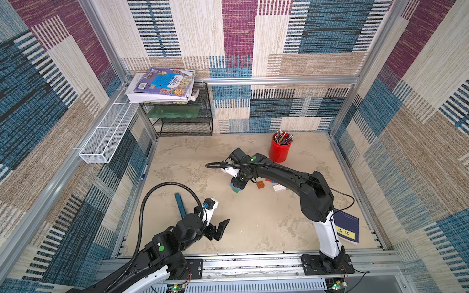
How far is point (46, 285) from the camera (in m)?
0.546
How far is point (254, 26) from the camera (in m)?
0.780
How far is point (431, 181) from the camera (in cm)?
63.7
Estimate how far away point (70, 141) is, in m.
0.638
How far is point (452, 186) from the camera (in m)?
0.571
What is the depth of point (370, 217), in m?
0.930
